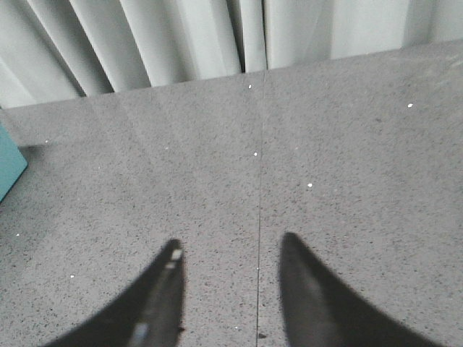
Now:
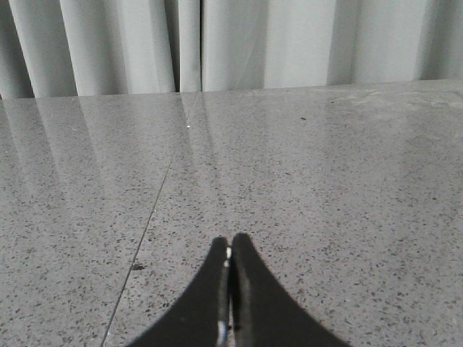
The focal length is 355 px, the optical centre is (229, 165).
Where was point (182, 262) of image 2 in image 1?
hidden
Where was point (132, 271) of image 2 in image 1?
[258, 340]
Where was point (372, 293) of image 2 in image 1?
out of view
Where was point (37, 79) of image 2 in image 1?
[113, 74]
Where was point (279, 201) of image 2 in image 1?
[363, 257]
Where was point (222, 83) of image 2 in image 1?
[288, 58]
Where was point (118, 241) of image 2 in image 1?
[240, 305]
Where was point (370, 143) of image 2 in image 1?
[448, 164]
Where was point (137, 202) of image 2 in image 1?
[244, 257]
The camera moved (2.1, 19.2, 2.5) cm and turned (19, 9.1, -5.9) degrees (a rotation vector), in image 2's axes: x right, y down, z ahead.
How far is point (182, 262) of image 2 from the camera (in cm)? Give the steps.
Match in image 1: hidden, so can't triangulate
Depth: about 24.1 cm
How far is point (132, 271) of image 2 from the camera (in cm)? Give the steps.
Match in image 1: (258, 340)
Lens distortion: small
With the camera's turn undone = (258, 340) rotated by (-19, -9.1, 5.9) degrees = (171, 524)
Disparity in y = 524 - 271 = 253 px
Pixels from centre = 524 - 165 = 359 px
Depth = (focal length * move down - pixels from centre * move ahead) / disparity = (355 * 19.2 - 359 * 2.5) / 253 = (6816 - 897.5) / 253 = 5918.5 / 253 = 23.4 cm
